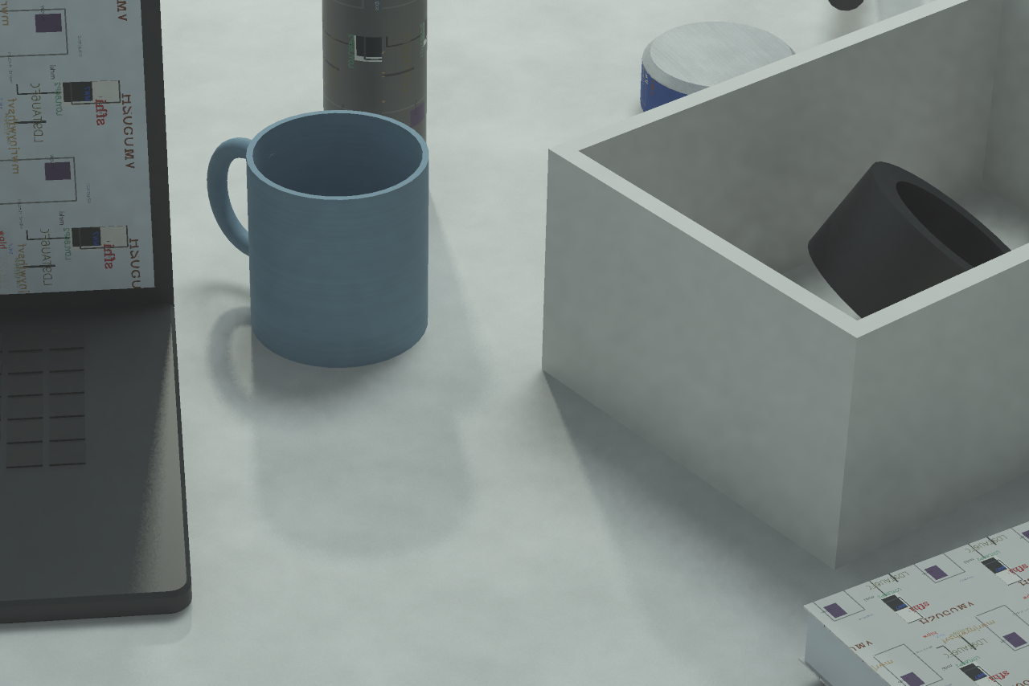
Is the mug at column 327, row 247 less than 1.8 m away from where the picture was taken? Answer yes or no.
yes
what is distance of the spot at column 1012, row 156 to the camera
Give it in m.
The depth of the spot at column 1012, row 156 is 1.61 m.
Is the spot at column 747, row 196 located more distant from the camera compared to the spot at column 905, row 327? Answer yes or no.
yes
